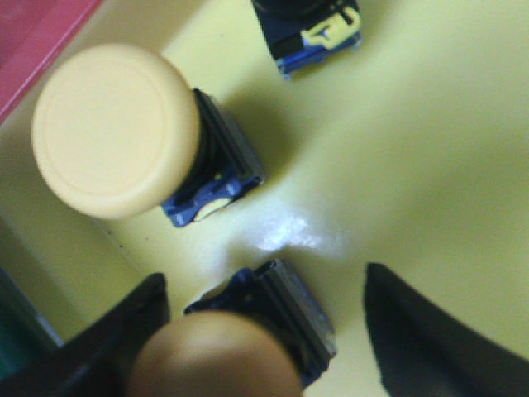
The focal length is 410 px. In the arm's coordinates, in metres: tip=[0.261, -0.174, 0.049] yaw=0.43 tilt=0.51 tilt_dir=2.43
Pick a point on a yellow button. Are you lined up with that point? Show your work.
Yellow button: at (116, 121)
Spot straight below the gripper: (272, 301)
Offset right in the image ~ -0.024 m
Offset up in the image ~ 0.044 m
Image right, in the arm's axes = (cos(yaw), sin(yaw)) = (cos(0.43), sin(0.43)) = (0.909, 0.417)
Image up, in the arm's axes = (-sin(yaw), cos(yaw)) = (-0.417, 0.909)
Move = offset right * image right + offset up * image up = -0.024 * (0.909, 0.417) + 0.044 * (-0.417, 0.909) = (-0.040, 0.030) m
Target = tip + move = (0.261, -0.174) + (-0.040, 0.030) = (0.221, -0.144) m
Length of the move = sqrt((-0.040)**2 + 0.030**2) = 0.050 m
Lined up (within 0.02 m)? 0.050 >= 0.02, so no
